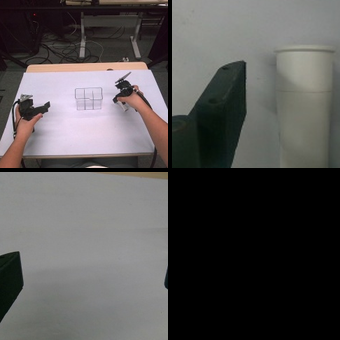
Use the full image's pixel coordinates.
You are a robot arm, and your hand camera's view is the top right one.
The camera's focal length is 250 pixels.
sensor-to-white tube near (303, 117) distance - 0.09 metres
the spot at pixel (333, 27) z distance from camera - 0.12 metres
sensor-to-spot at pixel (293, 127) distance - 0.09 metres
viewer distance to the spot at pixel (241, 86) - 0.09 metres
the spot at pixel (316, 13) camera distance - 0.12 metres
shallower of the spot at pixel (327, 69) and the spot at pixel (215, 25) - The spot at pixel (327, 69)
